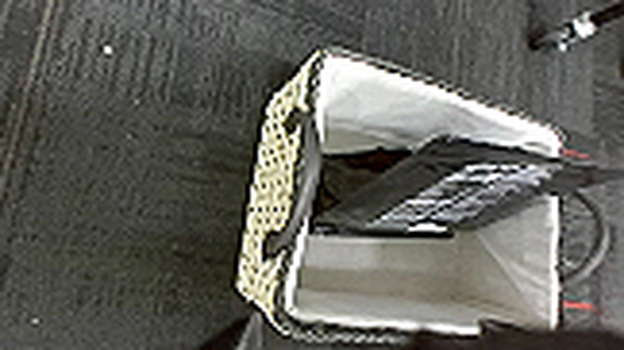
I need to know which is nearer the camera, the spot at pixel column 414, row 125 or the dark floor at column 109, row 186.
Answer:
The dark floor at column 109, row 186
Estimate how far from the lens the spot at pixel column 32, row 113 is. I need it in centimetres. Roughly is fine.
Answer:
About 38 centimetres
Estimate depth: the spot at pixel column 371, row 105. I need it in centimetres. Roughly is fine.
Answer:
About 45 centimetres
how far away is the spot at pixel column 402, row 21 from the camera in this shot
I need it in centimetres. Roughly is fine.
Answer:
About 62 centimetres
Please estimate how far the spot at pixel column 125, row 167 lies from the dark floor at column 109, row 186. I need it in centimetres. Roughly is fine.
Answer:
About 3 centimetres
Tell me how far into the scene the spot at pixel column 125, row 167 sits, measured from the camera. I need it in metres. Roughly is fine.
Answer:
About 0.42 metres
